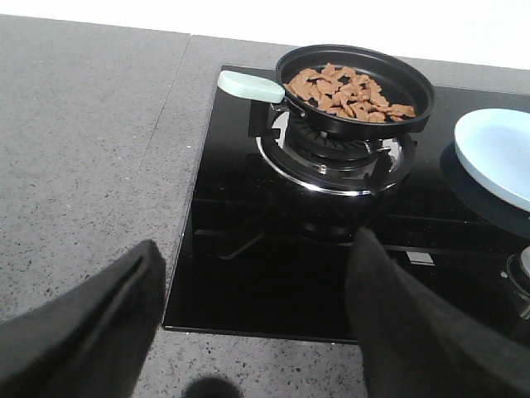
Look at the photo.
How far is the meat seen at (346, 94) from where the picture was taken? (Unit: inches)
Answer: 16.7
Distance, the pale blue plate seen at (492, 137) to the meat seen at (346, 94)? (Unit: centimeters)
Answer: 21.7
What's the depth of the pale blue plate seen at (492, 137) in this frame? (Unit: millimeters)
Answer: 509
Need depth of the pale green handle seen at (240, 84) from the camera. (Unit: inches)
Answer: 12.7
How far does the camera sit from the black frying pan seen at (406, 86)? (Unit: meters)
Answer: 0.450
